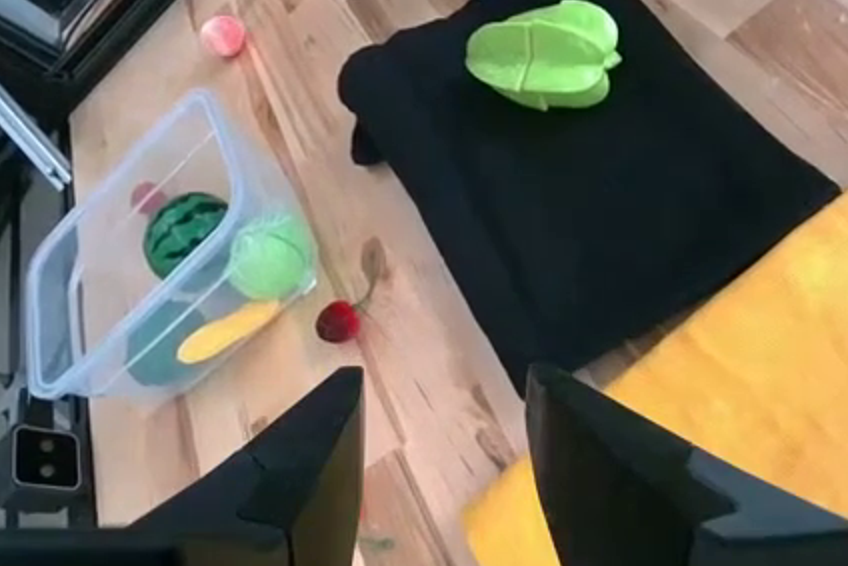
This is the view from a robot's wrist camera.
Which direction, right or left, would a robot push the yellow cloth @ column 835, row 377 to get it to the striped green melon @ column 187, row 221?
left
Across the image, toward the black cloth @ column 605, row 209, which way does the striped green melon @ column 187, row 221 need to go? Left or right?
right
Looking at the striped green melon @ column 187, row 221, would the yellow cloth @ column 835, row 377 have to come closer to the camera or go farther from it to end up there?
farther
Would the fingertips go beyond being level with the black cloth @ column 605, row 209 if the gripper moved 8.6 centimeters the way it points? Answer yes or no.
no
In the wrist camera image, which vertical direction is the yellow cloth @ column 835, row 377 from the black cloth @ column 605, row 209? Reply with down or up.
down
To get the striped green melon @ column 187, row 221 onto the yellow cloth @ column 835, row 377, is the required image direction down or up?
down
